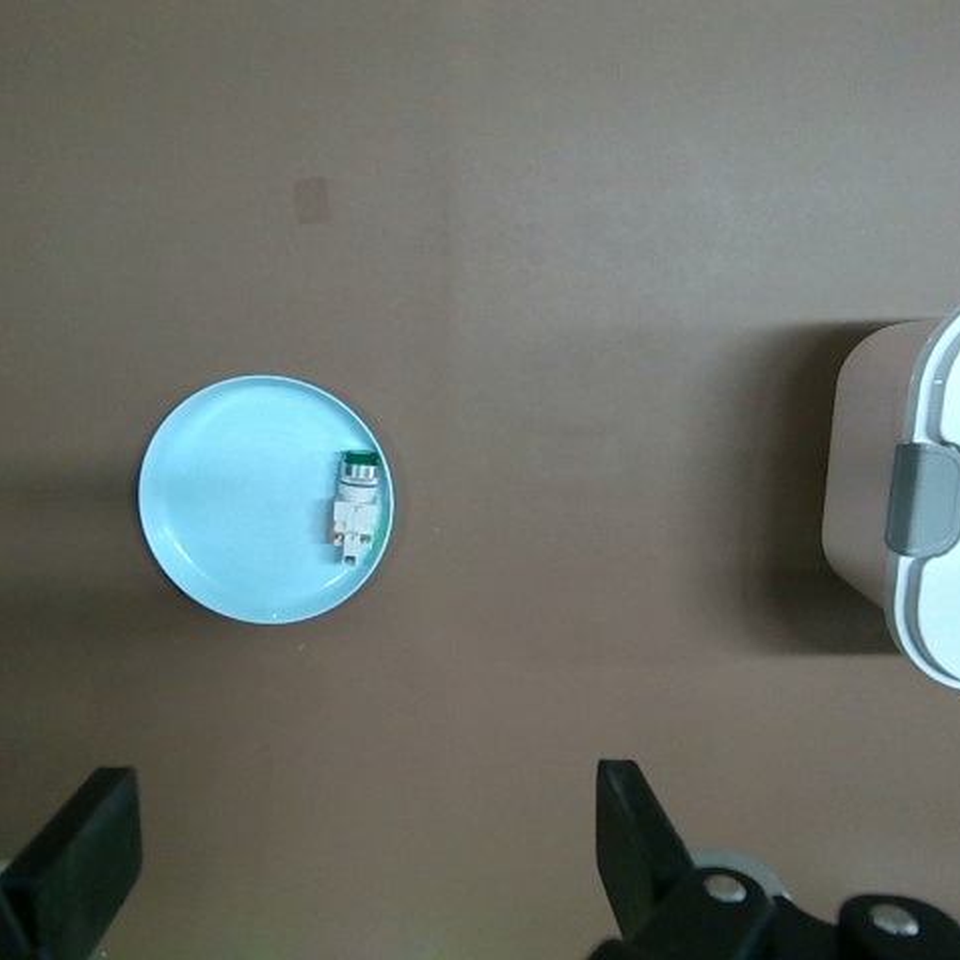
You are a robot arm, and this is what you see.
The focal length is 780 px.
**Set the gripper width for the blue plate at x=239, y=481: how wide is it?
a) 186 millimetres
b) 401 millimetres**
a) 186 millimetres

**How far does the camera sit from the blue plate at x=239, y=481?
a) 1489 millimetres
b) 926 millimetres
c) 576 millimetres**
c) 576 millimetres

